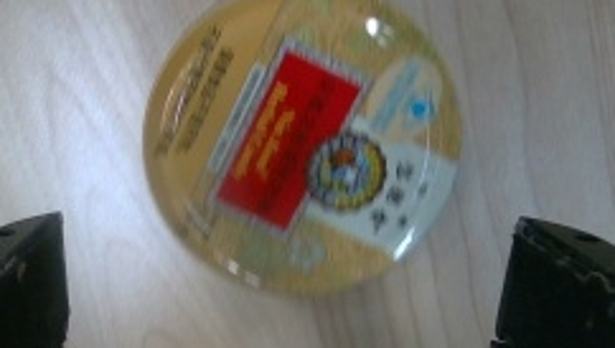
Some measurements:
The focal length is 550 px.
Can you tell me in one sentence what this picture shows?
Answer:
A round, shiny gold tin with a red label and an emblem sits on a pale wood-grain surface, with two dark gripper fingers at the lower left and right edges.
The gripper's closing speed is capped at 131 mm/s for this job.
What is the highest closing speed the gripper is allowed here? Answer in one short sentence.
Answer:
The gripper's closing speed is capped at 131 mm/s.
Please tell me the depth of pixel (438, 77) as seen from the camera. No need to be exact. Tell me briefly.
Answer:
Somewhere near 12 centimeters.
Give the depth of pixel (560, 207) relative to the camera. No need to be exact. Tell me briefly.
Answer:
16 centimeters, roughly.
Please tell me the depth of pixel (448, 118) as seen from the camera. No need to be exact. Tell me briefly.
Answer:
Approximately 12 centimeters.
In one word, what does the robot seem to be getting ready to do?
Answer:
Grasping
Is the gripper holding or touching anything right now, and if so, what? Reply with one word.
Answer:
Nothing
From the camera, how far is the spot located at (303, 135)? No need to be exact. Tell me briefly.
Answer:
That's 12 centimeters.
